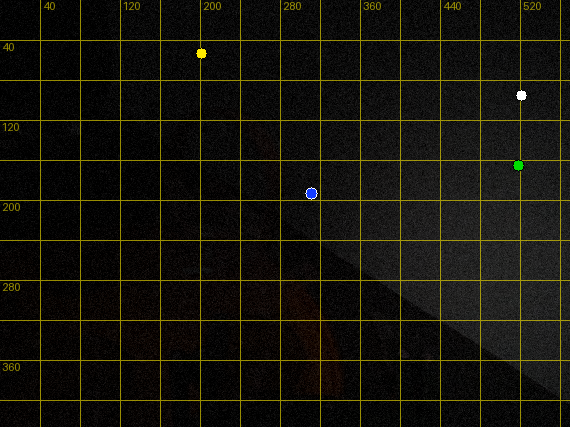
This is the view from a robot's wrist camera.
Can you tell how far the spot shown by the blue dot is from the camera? 51.2 cm
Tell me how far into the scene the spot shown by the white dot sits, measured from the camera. 31.7 cm
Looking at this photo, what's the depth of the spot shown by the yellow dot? 62.7 cm
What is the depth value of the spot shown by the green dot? 32.8 cm
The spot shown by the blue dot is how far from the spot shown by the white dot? 27.5 cm
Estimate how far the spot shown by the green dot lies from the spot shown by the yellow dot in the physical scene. 53.7 cm
